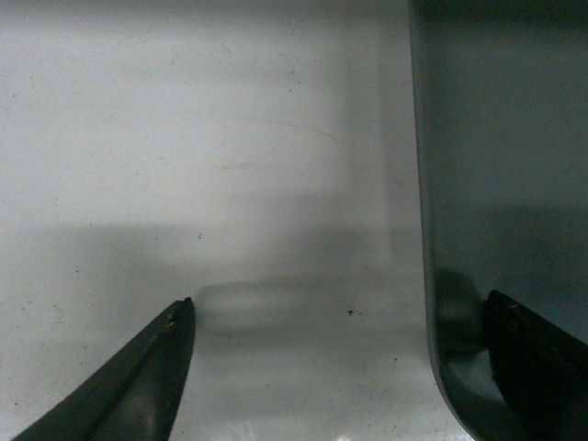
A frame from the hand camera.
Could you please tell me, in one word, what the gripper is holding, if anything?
Nothing

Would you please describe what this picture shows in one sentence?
A pale, scuffed, speckled surface with a raised edge along its right side is seen from above, with two dark gripper fingers at the bottom and a darker grey area beyond the edge.

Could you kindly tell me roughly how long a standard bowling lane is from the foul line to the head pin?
About 18 metres (60 feet)

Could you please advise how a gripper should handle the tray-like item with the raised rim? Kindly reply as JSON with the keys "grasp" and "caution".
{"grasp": "Close the fingers gently on either side of the raised rim", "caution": "Keep it level and avoid scraping the surface"}

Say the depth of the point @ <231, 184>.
10.8 cm

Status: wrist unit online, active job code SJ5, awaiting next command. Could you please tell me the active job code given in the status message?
The active job code is SJ5.

